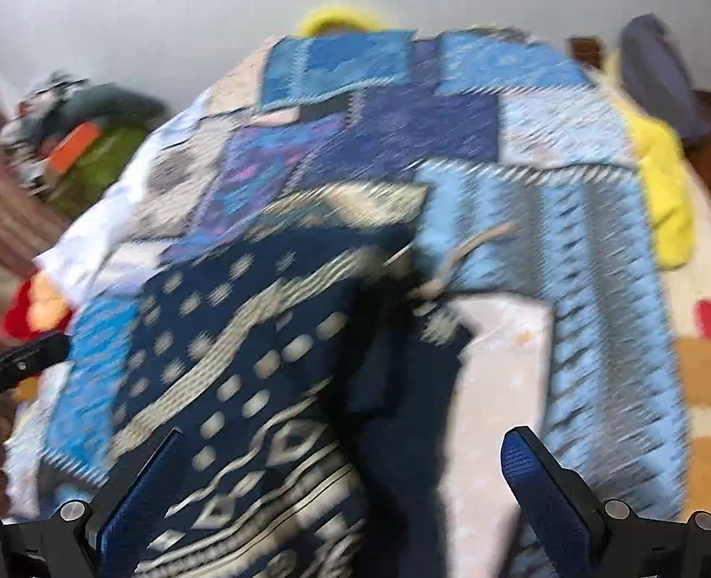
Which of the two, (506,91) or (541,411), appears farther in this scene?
(506,91)

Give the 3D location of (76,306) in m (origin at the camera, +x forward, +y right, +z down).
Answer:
(0.550, -0.520, 0.020)

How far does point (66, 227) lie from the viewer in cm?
142.9

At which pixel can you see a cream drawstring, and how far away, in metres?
(474, 246), 0.239 metres

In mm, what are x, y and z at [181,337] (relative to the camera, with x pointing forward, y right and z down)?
(185, -94, 25)

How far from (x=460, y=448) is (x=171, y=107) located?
181.8 centimetres

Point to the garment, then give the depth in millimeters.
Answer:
(256, 397), 161 millimeters

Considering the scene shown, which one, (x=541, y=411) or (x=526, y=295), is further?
(x=526, y=295)

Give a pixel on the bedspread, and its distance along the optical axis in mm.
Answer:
(571, 215), 239 mm

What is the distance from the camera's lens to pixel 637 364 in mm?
153

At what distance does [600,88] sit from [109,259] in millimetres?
765

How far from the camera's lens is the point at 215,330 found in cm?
18.0

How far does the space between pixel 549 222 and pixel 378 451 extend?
19.6cm

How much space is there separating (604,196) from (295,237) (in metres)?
0.228

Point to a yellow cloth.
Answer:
[662,179]

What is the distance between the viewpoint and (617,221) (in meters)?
0.217

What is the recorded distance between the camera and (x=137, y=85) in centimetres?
130.6

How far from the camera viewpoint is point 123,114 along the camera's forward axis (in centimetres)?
128.8

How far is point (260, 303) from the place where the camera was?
17.9cm

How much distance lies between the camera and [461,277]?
0.740ft

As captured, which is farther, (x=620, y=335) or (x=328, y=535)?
(x=620, y=335)
